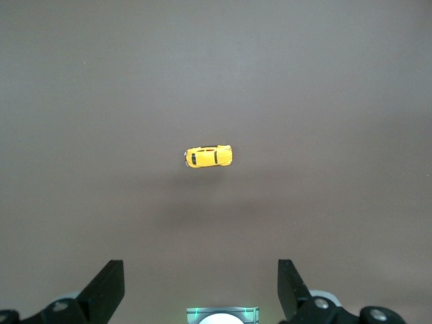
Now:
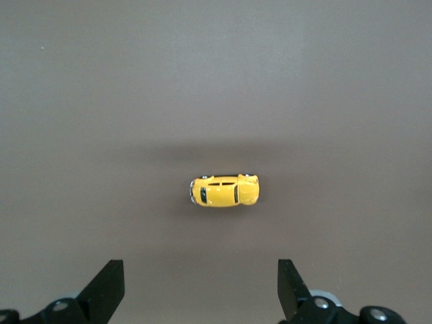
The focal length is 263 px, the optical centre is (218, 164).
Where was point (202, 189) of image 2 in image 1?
[193, 155]
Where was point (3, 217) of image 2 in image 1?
[51, 182]
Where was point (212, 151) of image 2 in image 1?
[199, 129]
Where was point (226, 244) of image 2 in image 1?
[211, 197]
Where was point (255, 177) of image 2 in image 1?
[229, 146]
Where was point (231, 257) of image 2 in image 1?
[215, 207]
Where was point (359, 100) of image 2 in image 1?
[295, 92]
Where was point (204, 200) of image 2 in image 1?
[194, 163]
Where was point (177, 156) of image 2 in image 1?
[175, 133]
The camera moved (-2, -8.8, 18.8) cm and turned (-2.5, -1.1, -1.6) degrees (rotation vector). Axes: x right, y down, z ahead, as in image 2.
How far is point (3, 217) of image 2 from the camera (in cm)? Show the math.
Same point in image 1: (51, 182)
Lens distortion: small
With the camera's turn undone = (51, 182) rotated by (2.5, 1.1, 1.6) degrees = (58, 166)
Parallax in x = 58 − 3 = 55 px
Pixels from centre = 58 − 218 = -160 px
Depth = (focal length × move right − pixels from centre × move ahead) / parallax = (263 × (-2) − (-160) × 18.8) / 55 = (-526 − (-3008)) / 55 = 2482 / 55 = 45.1 cm
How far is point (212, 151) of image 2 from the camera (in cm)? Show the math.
Same point in image 1: (199, 129)
Lens distortion: small
With the camera's turn undone = (199, 129) rotated by (2.5, 1.1, 1.6) degrees = (205, 117)
Parallax in y = 117 − 151 = -34 px
Pixels from centre = 117 − 164 = -47 px
Depth = (focal length × move down − pixels from centre × move ahead) / parallax = (263 × (-8.8) − (-47) × 18.8) / (-34) = (-2314.4 − (-883.6)) / (-34) = -1430.8 / (-34) = 42.1 cm
